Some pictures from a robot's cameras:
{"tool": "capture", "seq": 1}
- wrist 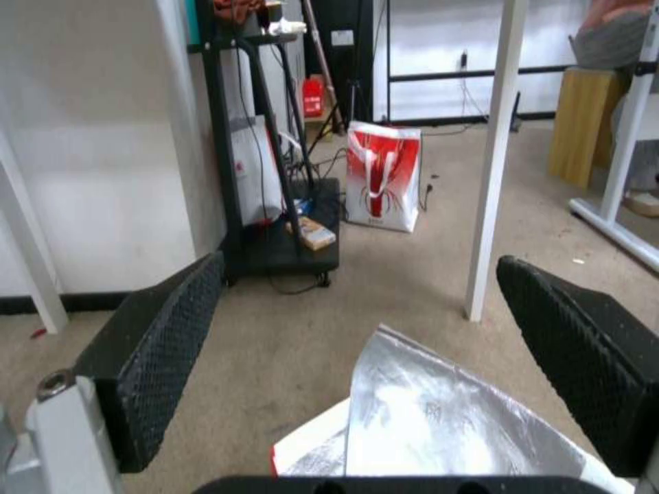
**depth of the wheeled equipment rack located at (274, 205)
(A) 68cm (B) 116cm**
B

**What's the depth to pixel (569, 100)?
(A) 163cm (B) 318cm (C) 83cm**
A

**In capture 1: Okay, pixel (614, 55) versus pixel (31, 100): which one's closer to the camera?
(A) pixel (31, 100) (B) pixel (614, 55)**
A

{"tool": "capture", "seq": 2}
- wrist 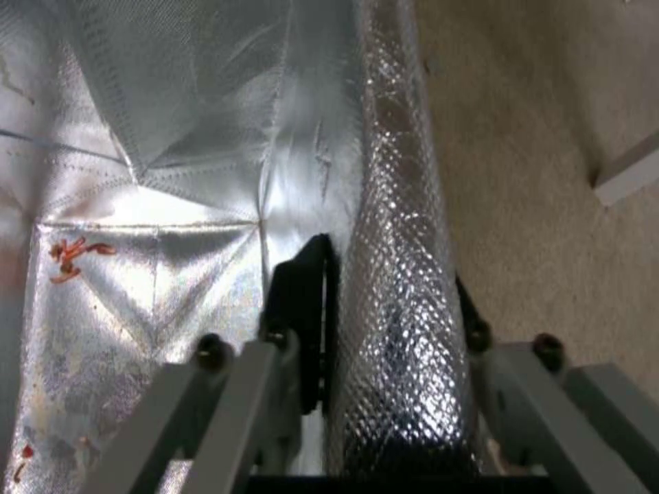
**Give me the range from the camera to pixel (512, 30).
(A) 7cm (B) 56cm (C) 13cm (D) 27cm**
B

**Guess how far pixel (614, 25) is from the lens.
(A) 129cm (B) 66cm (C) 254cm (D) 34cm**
B

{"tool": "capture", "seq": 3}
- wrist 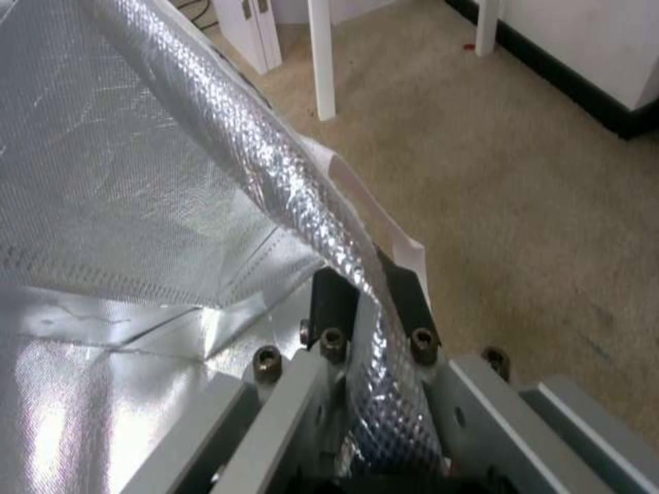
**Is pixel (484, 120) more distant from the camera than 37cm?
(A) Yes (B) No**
A

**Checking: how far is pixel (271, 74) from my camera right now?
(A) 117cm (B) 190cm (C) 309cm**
A

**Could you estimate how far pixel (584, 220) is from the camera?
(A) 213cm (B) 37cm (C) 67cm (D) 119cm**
C

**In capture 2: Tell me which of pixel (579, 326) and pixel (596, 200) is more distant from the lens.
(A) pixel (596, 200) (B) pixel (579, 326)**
A

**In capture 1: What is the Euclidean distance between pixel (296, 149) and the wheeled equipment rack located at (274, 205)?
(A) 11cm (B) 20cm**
B

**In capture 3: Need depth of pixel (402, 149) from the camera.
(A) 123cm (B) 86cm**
B

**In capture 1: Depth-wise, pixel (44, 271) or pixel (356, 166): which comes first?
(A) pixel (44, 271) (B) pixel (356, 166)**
A

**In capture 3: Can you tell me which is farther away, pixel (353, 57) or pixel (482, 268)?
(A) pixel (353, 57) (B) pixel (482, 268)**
A

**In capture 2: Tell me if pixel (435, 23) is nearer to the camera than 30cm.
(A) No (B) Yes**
A

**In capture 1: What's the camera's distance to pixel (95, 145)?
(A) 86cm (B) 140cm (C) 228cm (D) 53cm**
A

